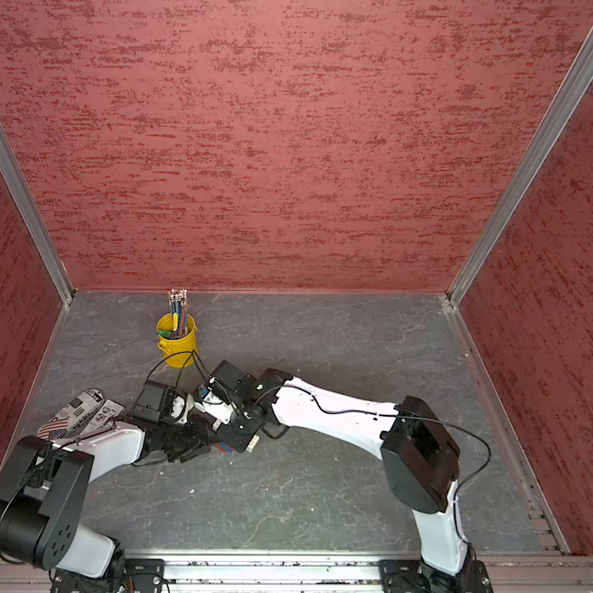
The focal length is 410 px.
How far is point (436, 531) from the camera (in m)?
0.58
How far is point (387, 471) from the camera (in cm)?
51.4
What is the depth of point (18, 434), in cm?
99.9
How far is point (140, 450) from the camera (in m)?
0.66
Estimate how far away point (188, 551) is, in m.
0.80
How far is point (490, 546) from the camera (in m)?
0.80
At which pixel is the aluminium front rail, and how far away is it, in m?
(194, 584), 0.769 m
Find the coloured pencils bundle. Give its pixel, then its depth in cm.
(179, 306), 97.7 cm
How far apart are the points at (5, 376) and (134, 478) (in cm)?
41.5
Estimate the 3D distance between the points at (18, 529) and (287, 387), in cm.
38.4
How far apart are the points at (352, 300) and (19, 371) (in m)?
0.94
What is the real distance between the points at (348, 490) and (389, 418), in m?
0.42
